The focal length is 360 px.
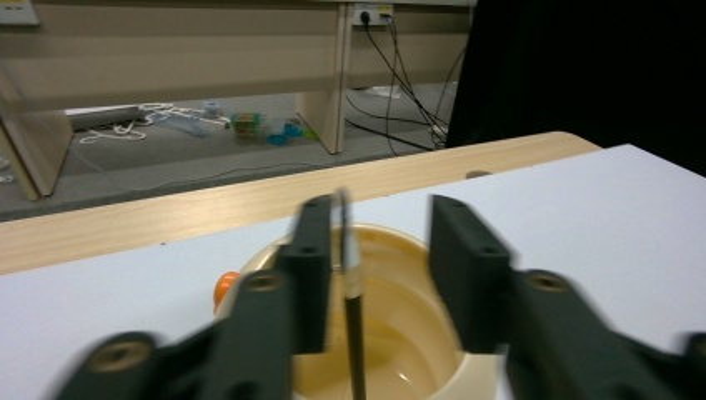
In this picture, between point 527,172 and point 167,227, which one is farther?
point 527,172

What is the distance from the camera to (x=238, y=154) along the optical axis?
1.699m

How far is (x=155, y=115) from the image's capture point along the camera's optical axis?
1.937 meters

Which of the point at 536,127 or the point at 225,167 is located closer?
the point at 536,127

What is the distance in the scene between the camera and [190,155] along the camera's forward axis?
5.395 feet

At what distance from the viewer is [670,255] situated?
31.8 centimetres

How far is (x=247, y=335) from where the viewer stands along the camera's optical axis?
56 millimetres

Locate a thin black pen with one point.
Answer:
(353, 317)

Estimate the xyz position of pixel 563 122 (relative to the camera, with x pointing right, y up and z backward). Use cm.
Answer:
(70.7, 25.5, -119.1)

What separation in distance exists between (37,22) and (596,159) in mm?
1431

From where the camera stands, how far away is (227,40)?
1.298 m

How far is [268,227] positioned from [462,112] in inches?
48.80

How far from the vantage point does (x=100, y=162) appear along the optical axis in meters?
1.525

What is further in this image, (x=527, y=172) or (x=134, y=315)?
(x=527, y=172)

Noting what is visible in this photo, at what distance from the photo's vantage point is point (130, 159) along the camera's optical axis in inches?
61.64

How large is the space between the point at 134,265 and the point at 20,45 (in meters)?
1.249

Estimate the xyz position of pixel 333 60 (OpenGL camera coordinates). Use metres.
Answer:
(-0.073, 0.586, -1.523)

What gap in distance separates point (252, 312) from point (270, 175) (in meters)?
1.542
